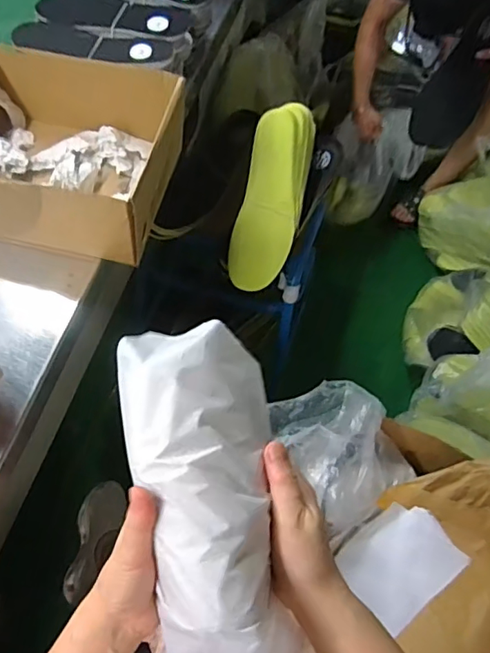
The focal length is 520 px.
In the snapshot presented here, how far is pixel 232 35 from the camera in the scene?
176.0 centimetres

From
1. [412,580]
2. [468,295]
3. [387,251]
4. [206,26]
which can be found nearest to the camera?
[412,580]

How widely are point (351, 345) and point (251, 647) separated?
132.6cm

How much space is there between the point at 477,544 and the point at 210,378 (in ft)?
1.958

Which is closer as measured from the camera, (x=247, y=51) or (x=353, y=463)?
(x=353, y=463)

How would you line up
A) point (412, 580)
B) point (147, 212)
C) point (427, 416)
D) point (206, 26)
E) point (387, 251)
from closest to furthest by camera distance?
point (147, 212) → point (412, 580) → point (206, 26) → point (427, 416) → point (387, 251)

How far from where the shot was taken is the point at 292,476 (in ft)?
1.167

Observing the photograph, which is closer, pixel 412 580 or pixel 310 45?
pixel 412 580

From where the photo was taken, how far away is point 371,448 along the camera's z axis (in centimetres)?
82.8

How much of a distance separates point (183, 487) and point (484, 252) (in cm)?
134.5

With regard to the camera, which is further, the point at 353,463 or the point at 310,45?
the point at 310,45

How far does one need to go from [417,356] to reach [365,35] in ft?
2.576

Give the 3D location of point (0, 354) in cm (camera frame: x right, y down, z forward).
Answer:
(-28.2, 3.5, 56.4)

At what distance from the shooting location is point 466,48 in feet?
4.836

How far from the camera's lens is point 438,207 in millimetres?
1604

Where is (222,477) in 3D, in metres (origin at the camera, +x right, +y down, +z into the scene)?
(-0.015, 0.101, 0.326)

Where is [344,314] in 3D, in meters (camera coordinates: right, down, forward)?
(0.278, -0.011, 1.607)

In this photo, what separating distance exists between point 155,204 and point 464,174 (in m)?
1.313

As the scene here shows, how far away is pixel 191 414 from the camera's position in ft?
1.101

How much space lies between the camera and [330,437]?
835 mm

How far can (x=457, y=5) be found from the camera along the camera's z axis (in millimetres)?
1145

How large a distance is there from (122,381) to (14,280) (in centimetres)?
34.3

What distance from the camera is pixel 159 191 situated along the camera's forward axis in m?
0.671
